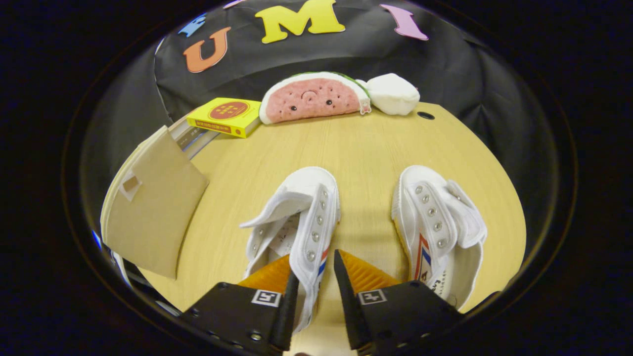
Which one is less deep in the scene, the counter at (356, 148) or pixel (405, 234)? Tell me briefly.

Pixel (405, 234), I think.

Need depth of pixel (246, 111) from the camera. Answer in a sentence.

I'd say 42.1 cm.

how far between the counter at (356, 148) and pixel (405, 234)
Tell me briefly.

Close to 20.9 cm.

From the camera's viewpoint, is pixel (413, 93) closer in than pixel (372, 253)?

Nope

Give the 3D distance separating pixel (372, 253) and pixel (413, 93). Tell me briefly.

About 42.6 cm.

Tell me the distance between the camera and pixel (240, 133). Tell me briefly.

Somewhere near 39.1 cm.

